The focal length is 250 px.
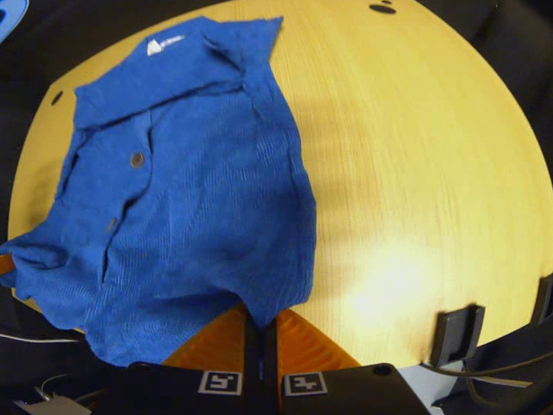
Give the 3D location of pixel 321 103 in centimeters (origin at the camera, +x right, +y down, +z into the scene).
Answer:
(5.7, -14.1, 27.3)

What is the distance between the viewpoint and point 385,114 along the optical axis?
256mm

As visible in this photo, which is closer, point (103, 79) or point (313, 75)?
point (313, 75)

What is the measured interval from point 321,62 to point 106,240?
0.41m

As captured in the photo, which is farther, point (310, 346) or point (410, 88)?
point (410, 88)

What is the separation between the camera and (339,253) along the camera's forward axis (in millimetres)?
236

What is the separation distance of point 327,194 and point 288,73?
0.642 feet

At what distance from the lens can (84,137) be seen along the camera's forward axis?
336mm

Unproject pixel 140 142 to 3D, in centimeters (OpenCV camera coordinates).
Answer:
(-18.6, -10.5, 29.7)

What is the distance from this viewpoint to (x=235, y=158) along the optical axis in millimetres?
267

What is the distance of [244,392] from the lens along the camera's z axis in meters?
0.06

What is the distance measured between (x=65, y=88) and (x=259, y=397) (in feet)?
2.78

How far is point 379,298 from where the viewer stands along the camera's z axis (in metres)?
0.22

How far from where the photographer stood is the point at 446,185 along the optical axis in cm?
22.7

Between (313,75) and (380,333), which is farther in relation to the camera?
(313,75)

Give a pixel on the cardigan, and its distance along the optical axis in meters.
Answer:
(184, 189), 0.270 meters

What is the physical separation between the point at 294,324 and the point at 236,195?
0.560 ft

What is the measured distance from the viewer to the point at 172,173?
0.915 feet
